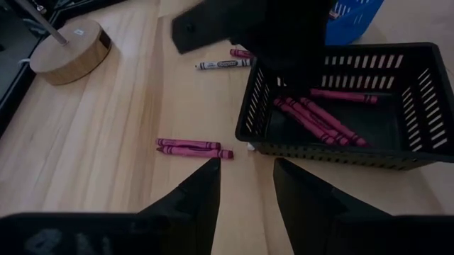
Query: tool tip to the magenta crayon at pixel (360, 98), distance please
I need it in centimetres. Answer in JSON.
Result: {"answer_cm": 18.7}
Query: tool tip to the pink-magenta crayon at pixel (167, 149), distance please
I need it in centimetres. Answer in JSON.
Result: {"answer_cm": 17.3}
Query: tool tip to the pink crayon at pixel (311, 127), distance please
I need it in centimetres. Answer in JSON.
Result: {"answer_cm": 14.8}
